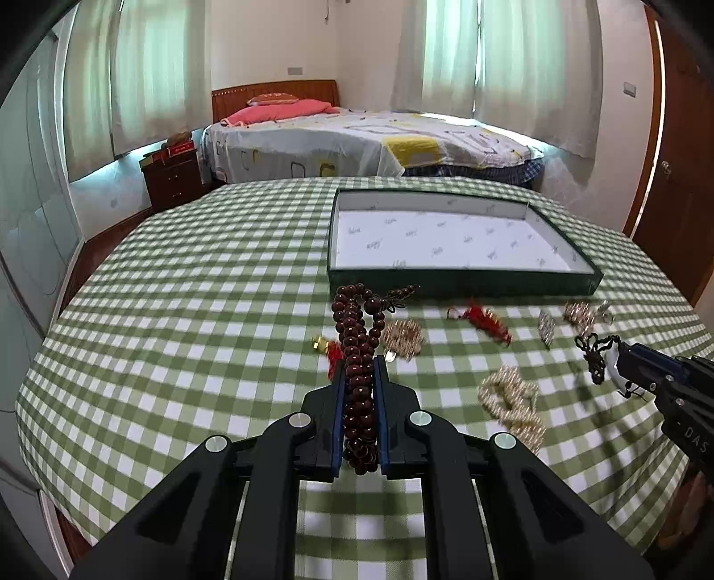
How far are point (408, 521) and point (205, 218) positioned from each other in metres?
0.49

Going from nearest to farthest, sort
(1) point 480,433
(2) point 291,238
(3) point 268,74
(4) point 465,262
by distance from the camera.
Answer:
(1) point 480,433 < (4) point 465,262 < (2) point 291,238 < (3) point 268,74

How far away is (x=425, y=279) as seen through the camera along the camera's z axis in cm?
23.5

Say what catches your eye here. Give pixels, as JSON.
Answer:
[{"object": "curtained windows", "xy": [491, 58]}]

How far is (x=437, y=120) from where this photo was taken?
1572mm

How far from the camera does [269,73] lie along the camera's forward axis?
186.1 cm

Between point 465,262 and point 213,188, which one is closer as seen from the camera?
point 465,262

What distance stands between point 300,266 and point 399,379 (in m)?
0.17

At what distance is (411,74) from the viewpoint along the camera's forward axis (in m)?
1.62

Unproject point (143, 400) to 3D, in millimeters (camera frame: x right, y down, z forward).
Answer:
(-175, 82, 157)

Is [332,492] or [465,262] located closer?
[332,492]

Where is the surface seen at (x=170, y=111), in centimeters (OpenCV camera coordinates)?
(-155.8, -153.1, 142.4)

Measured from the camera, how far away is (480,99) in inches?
55.70

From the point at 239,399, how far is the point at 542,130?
1954 mm

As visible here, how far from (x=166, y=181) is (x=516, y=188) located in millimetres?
2185

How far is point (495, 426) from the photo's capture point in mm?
155

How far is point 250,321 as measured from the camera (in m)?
0.23

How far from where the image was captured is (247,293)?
0.26 m
